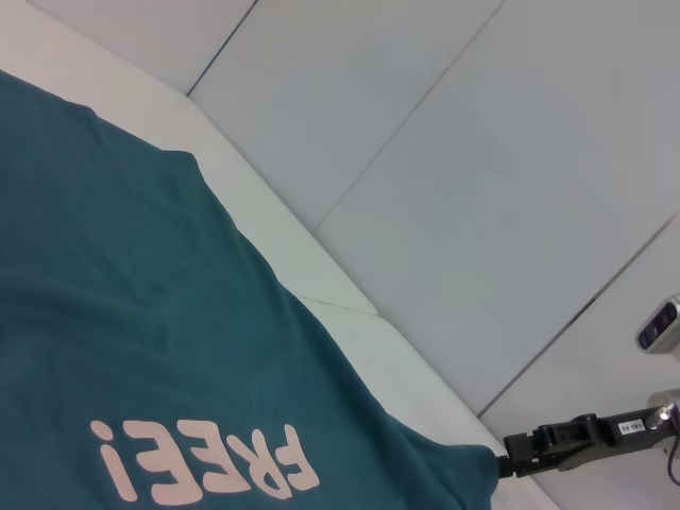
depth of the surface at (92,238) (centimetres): 48.9
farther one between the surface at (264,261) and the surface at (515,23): surface at (515,23)
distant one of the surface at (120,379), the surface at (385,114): surface at (385,114)
